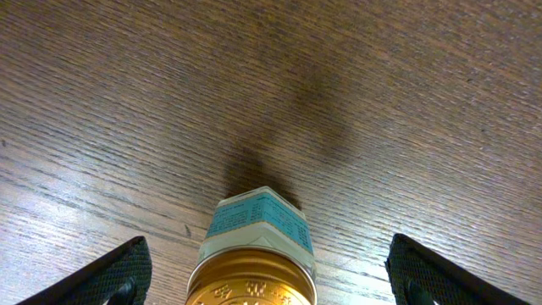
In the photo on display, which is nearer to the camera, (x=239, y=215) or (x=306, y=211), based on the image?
(x=239, y=215)

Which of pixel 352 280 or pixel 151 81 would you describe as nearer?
pixel 151 81

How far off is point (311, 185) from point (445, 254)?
0.076 meters

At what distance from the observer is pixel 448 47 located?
10.5cm

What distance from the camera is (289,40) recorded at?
0.105 metres

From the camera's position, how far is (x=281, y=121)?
0.374 ft

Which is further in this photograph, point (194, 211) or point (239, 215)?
point (194, 211)

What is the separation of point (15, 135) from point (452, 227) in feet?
0.654

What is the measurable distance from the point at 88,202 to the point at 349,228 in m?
0.121

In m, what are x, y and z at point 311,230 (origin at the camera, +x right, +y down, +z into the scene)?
(0.018, 0.036, 0.129)

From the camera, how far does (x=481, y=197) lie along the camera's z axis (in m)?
0.123

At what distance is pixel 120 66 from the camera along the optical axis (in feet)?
0.356

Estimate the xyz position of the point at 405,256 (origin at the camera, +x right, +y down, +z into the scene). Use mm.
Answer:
(41, 32, 84)

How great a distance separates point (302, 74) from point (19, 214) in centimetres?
14.4

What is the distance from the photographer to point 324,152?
0.118 m

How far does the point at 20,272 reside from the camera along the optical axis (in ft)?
0.448

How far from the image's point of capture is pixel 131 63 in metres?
0.108
